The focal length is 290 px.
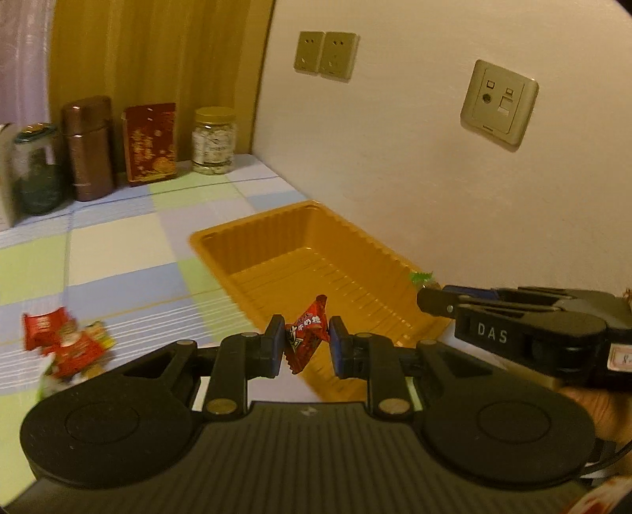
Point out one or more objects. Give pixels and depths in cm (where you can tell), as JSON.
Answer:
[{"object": "dark glass jar", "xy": [34, 170]}, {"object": "red tin", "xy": [150, 144], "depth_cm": 49.8}, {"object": "orange tray", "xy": [253, 241], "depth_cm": 38.9}, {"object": "small red wrapped candy", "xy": [306, 339], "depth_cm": 14.3}, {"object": "green wrapper", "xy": [421, 277]}, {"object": "brown canister", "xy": [88, 148], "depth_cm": 41.4}]

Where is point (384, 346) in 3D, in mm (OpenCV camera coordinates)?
(26, 32, 94)

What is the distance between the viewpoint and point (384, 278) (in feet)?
1.242

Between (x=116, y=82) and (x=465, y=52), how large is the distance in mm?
624

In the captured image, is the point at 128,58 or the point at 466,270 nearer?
the point at 466,270

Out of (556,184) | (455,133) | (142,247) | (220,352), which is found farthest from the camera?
(142,247)

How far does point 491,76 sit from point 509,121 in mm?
59

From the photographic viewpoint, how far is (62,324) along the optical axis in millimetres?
244

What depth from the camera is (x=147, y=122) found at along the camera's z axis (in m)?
0.466

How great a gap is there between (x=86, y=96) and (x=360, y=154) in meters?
0.563

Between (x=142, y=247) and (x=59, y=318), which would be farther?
(x=142, y=247)

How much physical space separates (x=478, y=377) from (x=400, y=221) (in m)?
0.385

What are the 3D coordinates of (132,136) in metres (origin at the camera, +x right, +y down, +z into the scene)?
(-0.333, -0.217, 0.462)

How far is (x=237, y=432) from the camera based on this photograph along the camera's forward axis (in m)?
0.052

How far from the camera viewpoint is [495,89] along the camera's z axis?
252mm

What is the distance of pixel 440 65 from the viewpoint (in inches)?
11.90

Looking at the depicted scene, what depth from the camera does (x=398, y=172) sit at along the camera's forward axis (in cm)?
41.1

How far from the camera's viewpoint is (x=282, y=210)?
0.413m
